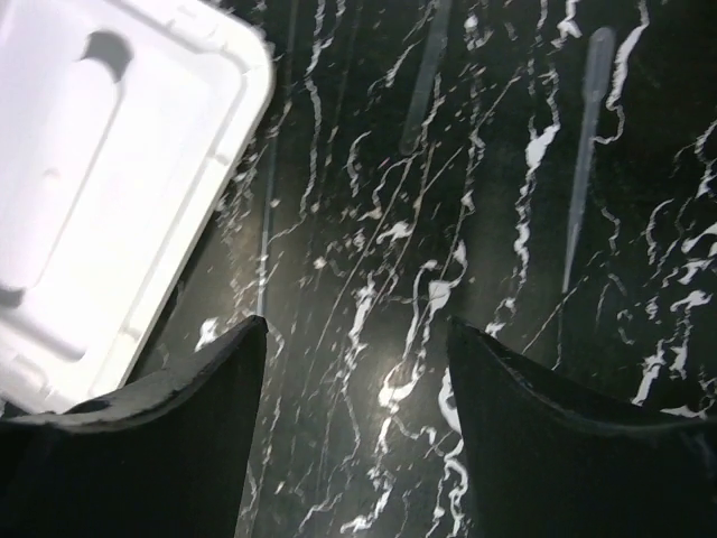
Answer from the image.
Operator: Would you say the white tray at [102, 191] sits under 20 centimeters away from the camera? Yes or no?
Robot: No
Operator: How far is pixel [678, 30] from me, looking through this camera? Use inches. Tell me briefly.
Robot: The estimated depth of pixel [678, 30] from the camera is 10.0 inches.
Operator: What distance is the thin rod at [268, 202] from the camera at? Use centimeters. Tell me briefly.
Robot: The distance from the camera to the thin rod at [268, 202] is 28.7 centimeters.
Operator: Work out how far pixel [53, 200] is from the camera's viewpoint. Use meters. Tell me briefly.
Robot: From the viewpoint of this photo, pixel [53, 200] is 0.295 meters away.
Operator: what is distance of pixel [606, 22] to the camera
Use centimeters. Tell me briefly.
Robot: Along the camera's viewing axis, pixel [606, 22] is 25.6 centimeters out.
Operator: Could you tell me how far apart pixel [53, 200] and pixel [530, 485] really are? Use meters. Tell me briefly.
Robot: The 3D distance between pixel [53, 200] and pixel [530, 485] comes to 0.336 meters.
